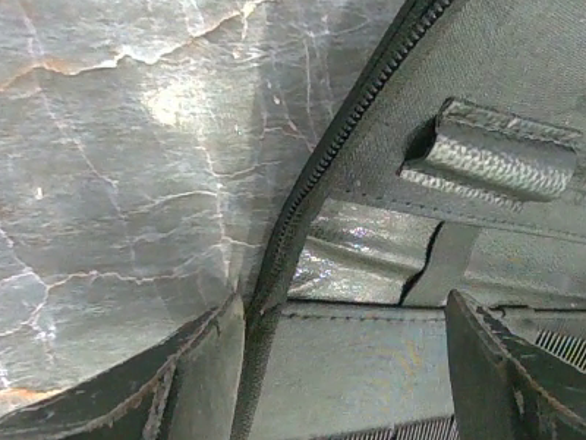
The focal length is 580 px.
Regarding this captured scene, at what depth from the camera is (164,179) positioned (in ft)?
0.441

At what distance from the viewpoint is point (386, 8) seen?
0.488 feet

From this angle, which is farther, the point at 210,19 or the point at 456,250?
the point at 456,250

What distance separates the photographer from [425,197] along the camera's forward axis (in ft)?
0.502

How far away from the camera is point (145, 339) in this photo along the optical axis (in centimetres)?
14.5

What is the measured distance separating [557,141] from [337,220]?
0.067 m

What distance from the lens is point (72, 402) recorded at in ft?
0.276

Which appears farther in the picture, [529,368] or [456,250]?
[456,250]

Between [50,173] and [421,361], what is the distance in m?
0.124

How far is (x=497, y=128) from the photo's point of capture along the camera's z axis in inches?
5.72

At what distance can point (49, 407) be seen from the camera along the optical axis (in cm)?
8.3

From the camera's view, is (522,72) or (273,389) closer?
(522,72)

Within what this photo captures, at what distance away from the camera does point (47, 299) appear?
13.0cm

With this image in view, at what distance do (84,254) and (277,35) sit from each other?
0.218ft

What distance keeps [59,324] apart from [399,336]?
0.315 feet

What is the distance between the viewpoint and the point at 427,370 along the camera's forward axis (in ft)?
0.615

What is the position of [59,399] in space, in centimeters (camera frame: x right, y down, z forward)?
(-3.4, 2.6, 8.6)

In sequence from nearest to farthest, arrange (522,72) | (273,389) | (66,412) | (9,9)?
(66,412) → (9,9) → (522,72) → (273,389)

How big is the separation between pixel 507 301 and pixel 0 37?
0.557 feet

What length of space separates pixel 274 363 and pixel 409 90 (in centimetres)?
8.0

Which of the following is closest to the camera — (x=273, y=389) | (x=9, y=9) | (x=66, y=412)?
(x=66, y=412)

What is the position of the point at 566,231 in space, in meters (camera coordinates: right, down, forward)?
(0.094, 0.004, 0.190)

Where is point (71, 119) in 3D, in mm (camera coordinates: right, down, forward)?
(-45, -20, 121)
